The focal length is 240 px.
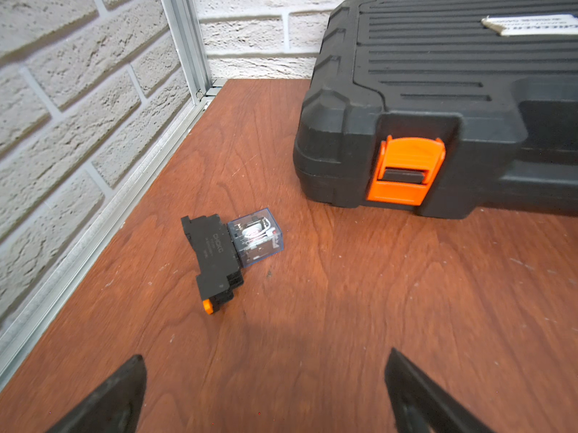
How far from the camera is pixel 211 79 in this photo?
1.413 ft

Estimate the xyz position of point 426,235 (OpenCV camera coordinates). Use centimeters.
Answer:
(10.3, 1.3, 19.3)

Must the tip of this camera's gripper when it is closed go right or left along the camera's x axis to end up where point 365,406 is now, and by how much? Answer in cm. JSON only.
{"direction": "right", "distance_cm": 4.9}

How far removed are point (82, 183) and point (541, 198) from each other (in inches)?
15.34

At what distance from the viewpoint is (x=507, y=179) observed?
15.8 cm

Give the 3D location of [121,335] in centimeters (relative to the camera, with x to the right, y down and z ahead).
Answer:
(-11.6, 7.7, 15.7)

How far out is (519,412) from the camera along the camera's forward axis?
5.06 inches

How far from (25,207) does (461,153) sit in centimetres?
34.3

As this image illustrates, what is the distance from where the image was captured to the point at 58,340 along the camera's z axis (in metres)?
0.16

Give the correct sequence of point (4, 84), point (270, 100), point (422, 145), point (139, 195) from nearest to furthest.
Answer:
point (422, 145), point (4, 84), point (139, 195), point (270, 100)

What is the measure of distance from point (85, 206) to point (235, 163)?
17.4cm

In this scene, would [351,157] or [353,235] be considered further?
[353,235]

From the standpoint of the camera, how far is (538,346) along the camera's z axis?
5.78 inches

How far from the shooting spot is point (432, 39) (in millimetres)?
214

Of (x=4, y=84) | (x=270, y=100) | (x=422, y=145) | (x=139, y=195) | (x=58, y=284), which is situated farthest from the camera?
(x=270, y=100)

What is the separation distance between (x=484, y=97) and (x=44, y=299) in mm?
389

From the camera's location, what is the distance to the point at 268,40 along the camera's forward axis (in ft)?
1.25

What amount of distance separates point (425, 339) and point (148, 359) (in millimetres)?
171

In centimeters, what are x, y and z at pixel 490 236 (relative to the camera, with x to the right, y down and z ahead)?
(14.6, 1.4, 19.1)

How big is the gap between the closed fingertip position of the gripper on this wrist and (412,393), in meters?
0.05

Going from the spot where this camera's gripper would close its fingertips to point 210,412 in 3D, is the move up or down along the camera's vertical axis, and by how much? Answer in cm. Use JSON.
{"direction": "down", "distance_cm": 4.8}

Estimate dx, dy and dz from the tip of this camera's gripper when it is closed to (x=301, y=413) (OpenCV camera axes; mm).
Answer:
(16, 45, 35)

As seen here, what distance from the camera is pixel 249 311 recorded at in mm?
163

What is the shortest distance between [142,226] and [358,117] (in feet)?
0.66

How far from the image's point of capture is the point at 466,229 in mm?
195

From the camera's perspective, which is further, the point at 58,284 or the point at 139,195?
the point at 139,195

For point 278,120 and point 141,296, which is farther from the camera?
point 278,120
